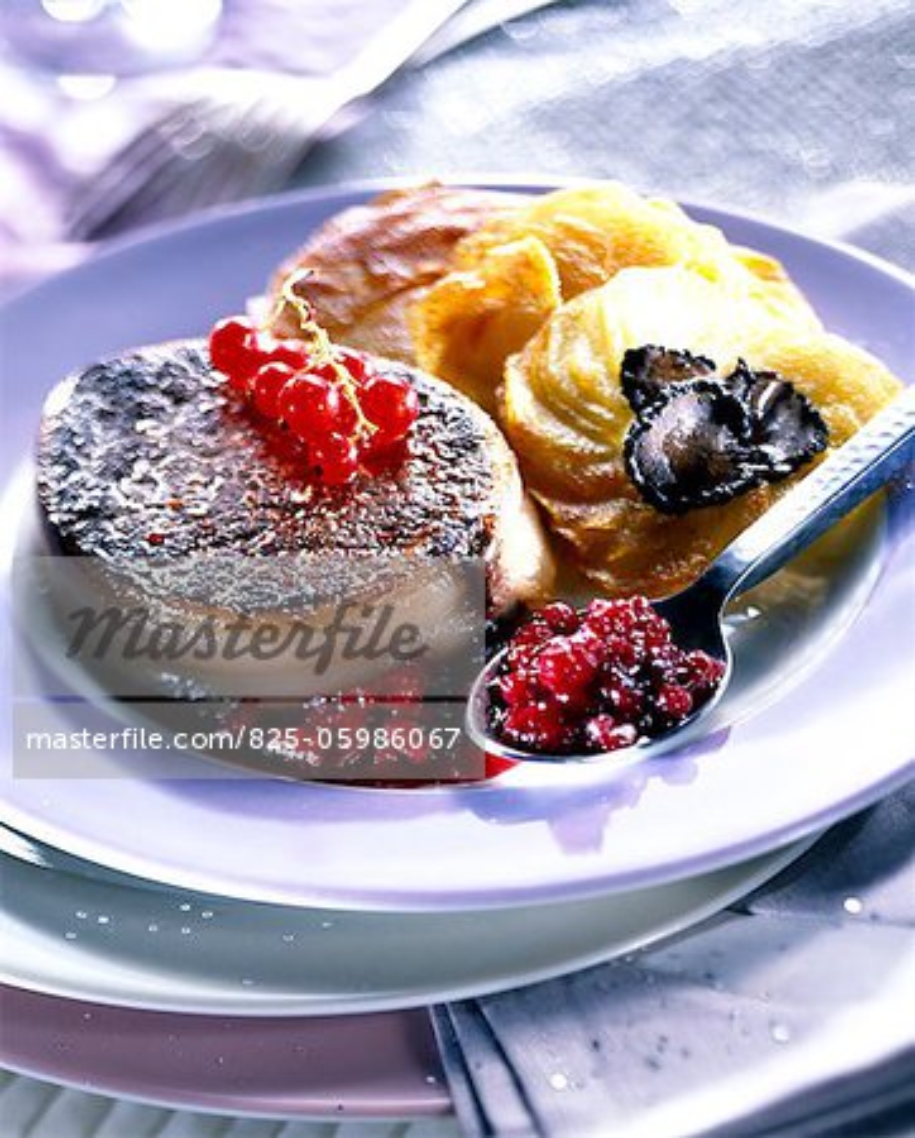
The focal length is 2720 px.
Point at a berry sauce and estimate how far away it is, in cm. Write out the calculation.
Pixel: (595, 679)
Edge pixels: (489, 696), (719, 661)
Apparent size = √((719 − 489)² + (696 − 661)²) = 233 px
Physical size ≈ 3.9 cm
Depth = focal length × physical size ÷ apparent size = 2720 × 3.9 ÷ 233 = 45.5 cm
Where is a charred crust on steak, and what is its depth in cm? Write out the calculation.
Pixel: (251, 474)
Edge pixels: (39, 453), (499, 489)
Apparent size = √((499 − 39)² + (489 − 453)²) = 461 px
Physical size ≈ 8.4 cm
Depth = focal length × physical size ÷ apparent size = 2720 × 8.4 ÷ 461 = 49.6 cm
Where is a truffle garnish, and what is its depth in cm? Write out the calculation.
Pixel: (711, 428)
Edge pixels: (633, 423), (827, 441)
Apparent size = √((827 − 633)² + (441 − 423)²) = 195 px
Physical size ≈ 3.6 cm
Depth = focal length × physical size ÷ apparent size = 2720 × 3.6 ÷ 195 = 50.2 cm
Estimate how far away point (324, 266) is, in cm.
55.5
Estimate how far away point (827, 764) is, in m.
0.444
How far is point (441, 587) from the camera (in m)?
0.481
